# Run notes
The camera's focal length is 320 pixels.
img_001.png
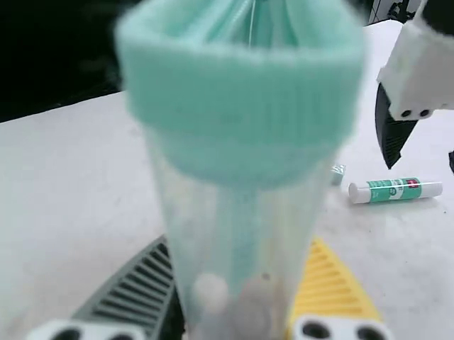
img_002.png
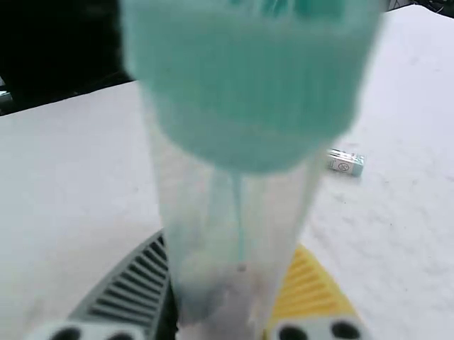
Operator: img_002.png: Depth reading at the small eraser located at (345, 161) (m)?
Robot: 0.306 m
